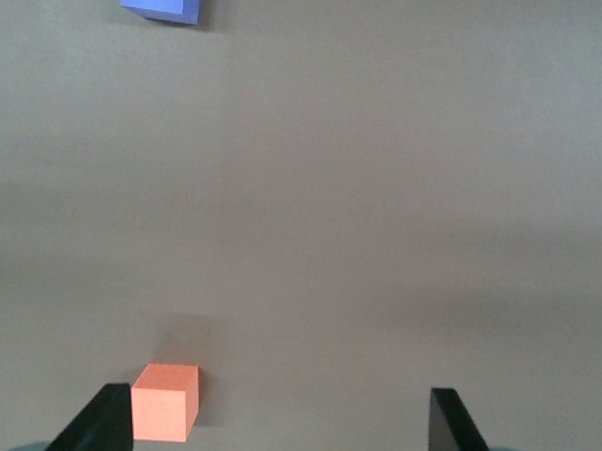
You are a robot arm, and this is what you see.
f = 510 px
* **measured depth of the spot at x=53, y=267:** 23.6 in
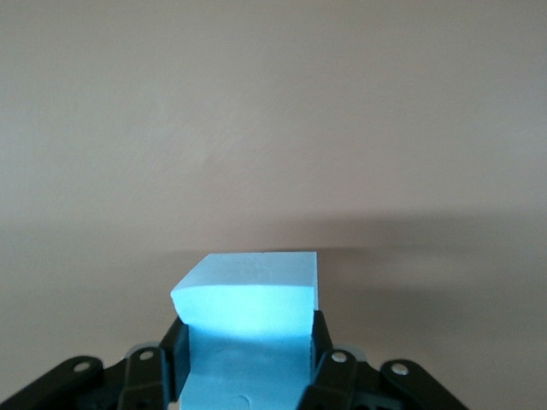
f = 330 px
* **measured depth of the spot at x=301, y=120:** 9.8 in
